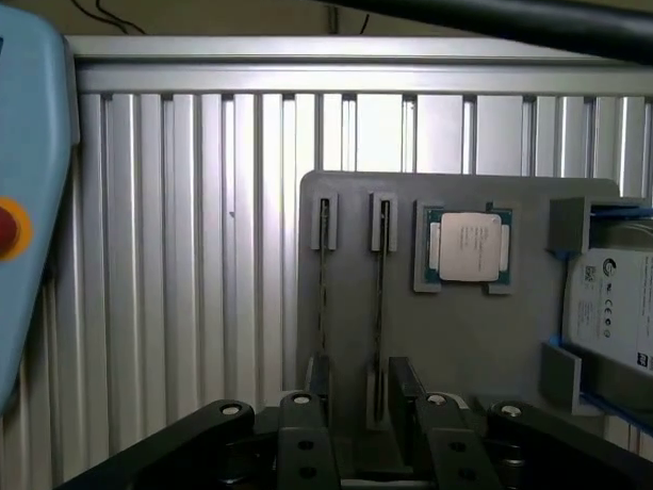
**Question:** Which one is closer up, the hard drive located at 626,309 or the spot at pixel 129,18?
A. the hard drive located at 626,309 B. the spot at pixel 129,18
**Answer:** A. the hard drive located at 626,309

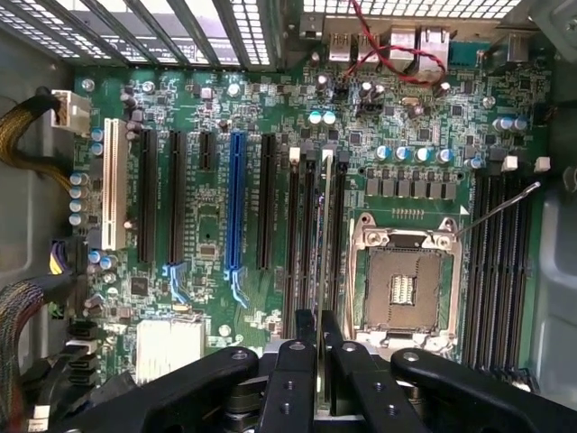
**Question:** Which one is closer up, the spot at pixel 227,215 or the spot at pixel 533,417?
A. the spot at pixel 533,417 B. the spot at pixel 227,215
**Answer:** A. the spot at pixel 533,417

